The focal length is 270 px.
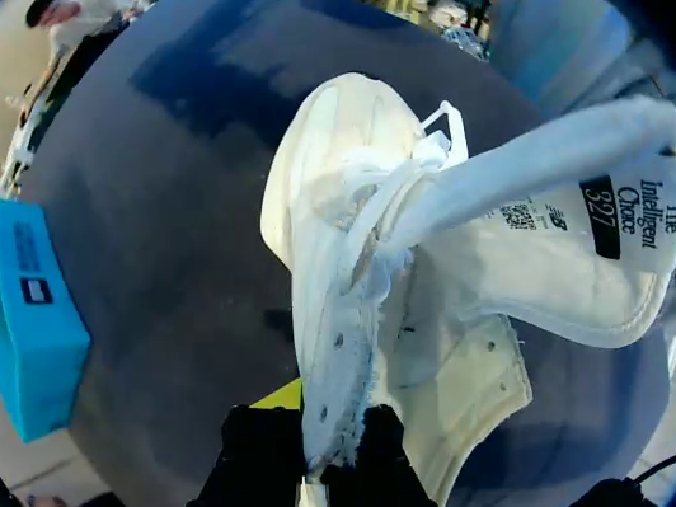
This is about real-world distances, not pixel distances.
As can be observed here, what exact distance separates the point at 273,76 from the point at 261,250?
0.214 m

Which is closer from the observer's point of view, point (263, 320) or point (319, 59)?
point (263, 320)

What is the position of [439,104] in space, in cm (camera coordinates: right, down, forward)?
(11.2, -16.2, 24.6)

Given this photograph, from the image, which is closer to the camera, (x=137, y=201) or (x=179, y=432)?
(x=179, y=432)

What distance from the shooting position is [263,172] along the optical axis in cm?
25.2

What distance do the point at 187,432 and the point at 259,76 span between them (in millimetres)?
440

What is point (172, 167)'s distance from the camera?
0.868ft

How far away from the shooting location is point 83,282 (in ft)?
0.865

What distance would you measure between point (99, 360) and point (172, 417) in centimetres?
15.3

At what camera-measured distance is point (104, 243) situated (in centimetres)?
26.5

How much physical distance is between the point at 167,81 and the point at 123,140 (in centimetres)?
11.2

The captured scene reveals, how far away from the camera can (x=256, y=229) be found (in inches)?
9.68

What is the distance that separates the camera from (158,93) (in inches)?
11.27

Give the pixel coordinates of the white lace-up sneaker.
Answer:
[418,283]

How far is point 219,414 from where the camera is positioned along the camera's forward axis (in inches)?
8.99

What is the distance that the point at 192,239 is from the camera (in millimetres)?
251

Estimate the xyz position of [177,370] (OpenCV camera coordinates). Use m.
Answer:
(-0.176, 0.127, 0.237)

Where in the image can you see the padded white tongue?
(545, 183)
